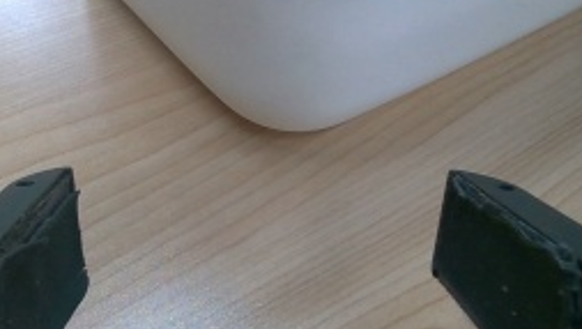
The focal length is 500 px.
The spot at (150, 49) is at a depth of 20.4 cm.
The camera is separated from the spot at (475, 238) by 9.9 cm.
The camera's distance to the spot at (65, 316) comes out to 9.0 cm.
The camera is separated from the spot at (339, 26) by 14.2 cm.
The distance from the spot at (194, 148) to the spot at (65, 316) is 9.4 cm.
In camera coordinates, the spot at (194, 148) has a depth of 17.7 cm.
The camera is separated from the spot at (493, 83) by 22.6 cm.
